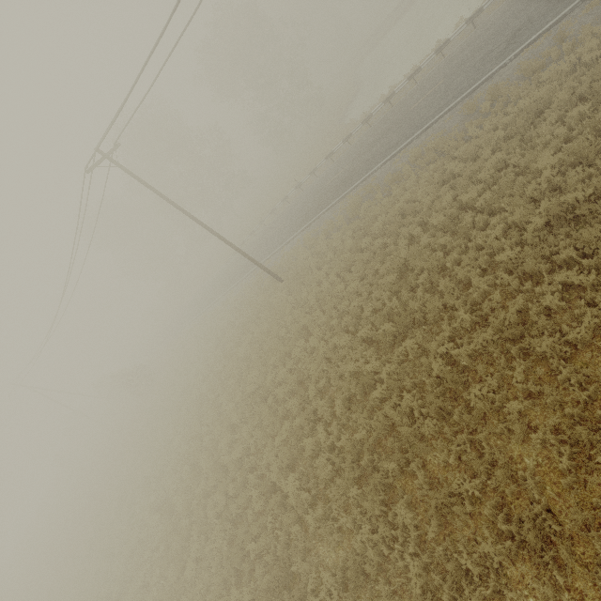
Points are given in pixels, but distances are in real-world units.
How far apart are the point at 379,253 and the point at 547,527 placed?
9.78 m

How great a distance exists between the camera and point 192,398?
822 inches

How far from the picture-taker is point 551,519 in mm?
5277

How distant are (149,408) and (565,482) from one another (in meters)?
29.7

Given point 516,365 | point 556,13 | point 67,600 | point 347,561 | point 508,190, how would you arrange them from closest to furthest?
point 516,365, point 347,561, point 508,190, point 556,13, point 67,600

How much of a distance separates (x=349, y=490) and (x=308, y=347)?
6.39 meters

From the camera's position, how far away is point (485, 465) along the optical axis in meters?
6.23

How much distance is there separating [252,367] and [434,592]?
1250 centimetres

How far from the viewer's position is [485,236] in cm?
955

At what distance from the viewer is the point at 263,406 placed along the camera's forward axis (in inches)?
537

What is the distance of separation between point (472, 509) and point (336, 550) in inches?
156

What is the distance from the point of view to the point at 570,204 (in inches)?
317

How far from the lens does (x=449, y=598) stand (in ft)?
18.5

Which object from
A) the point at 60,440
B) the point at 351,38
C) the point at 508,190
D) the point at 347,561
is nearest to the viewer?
the point at 347,561

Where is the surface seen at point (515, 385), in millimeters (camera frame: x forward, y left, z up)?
(6914, -4937, -1955)

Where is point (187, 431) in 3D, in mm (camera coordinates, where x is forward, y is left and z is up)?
(18047, 6796, -7867)

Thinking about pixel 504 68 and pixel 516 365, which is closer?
pixel 516 365

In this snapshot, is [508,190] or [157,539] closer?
[508,190]

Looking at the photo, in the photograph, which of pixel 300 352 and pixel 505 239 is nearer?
pixel 505 239

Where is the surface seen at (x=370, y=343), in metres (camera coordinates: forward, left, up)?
(11.20, -2.61, -1.59)

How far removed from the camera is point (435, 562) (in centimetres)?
626
